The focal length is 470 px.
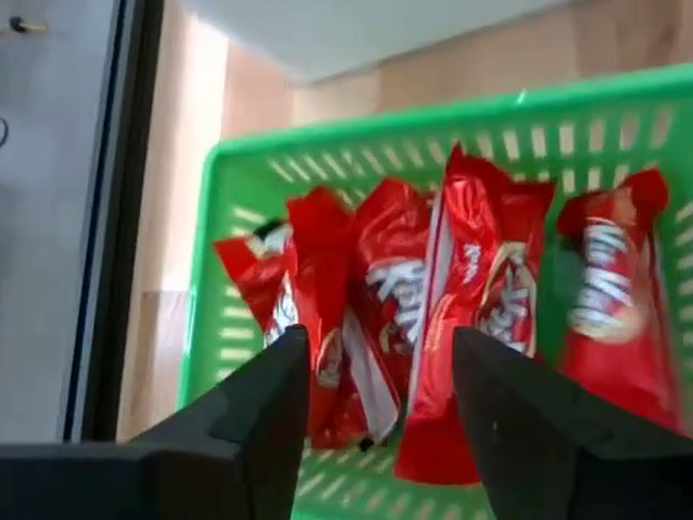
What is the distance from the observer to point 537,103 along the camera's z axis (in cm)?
11.2

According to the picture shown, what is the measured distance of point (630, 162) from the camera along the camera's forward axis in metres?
0.12

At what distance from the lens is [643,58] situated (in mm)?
156

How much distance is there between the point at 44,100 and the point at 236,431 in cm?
234.2

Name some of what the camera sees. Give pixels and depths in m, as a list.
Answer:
- green basket (682,100): 0.103 m

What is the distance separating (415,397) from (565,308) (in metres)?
0.06

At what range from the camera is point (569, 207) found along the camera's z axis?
0.13 metres

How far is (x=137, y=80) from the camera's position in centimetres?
25.9

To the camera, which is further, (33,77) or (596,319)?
(33,77)

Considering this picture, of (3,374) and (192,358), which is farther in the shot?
(3,374)

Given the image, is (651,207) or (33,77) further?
(33,77)

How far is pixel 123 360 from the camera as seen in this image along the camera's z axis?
0.24 m

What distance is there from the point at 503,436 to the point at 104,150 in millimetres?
246

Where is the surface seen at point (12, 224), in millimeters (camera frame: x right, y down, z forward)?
(-1342, -142, 1844)

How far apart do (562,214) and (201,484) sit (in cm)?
12.5

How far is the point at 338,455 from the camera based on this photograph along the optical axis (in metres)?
0.15

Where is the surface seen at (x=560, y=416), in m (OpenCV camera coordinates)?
(0.030, 0.022, 0.065)

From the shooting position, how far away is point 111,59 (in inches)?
10.22
